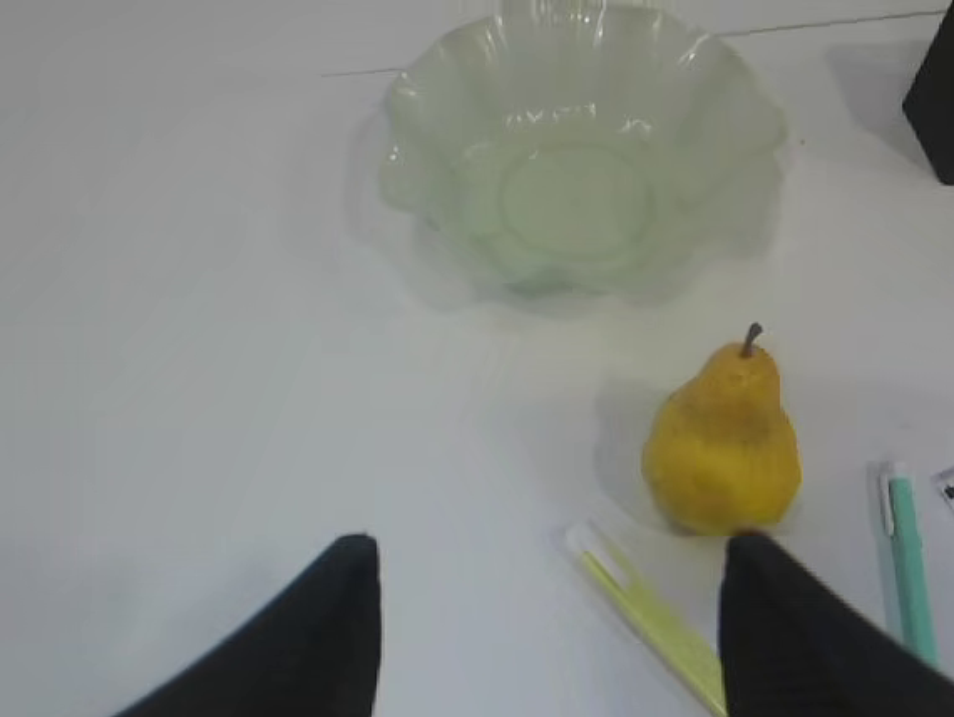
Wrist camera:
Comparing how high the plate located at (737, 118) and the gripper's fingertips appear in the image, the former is higher.
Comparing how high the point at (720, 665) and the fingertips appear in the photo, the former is lower.
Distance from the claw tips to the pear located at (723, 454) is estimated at 23 cm.
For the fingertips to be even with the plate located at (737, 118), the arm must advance 38 cm.
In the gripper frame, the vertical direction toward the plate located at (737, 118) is up.
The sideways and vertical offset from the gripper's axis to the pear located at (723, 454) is 7 cm to the right and 8 cm down.
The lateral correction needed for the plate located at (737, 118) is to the right.
